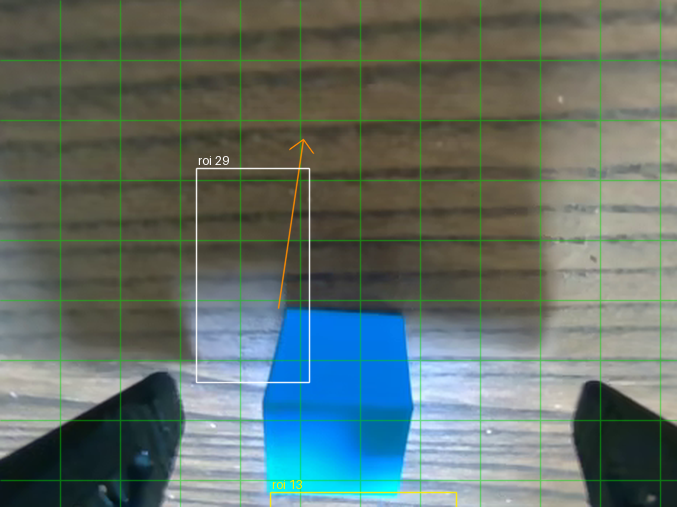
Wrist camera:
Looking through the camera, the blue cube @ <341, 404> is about 8.2 cm away.
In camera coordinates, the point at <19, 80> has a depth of 8.5 cm.
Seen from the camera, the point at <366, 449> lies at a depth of 8.7 cm.
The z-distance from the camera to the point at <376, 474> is 8.9 cm.
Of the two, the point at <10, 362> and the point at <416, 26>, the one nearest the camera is the point at <416, 26>.
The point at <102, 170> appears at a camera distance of 9.2 cm.
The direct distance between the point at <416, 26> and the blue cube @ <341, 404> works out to 6.5 cm.
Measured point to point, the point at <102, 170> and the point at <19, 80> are 1.9 cm apart.
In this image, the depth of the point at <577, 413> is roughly 9.2 cm.
